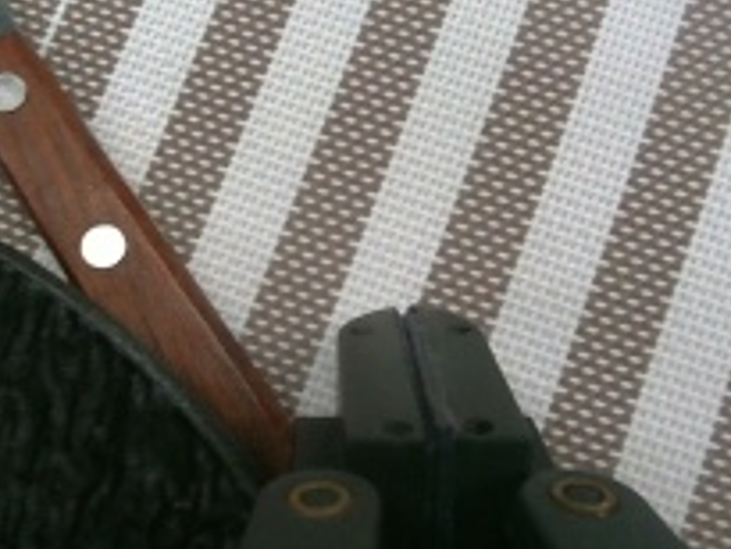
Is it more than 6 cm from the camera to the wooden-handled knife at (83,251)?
Yep.
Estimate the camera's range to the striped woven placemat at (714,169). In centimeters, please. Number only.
11.8
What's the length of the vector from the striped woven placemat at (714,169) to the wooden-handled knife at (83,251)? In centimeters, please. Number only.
9.2
